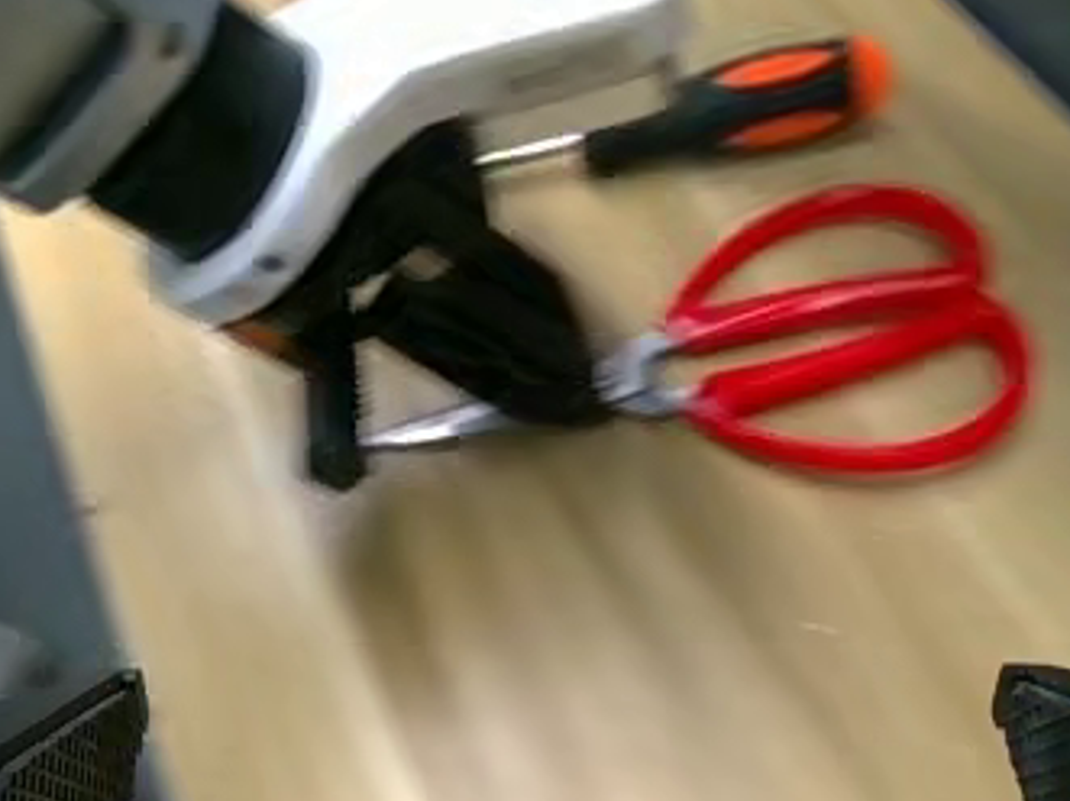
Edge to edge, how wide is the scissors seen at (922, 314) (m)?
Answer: 0.088 m
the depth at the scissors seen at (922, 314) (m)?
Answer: 0.322 m
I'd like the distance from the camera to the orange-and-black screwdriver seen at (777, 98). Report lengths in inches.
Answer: 13.7 in
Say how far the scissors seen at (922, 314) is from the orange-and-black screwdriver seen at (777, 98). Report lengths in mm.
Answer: 76 mm
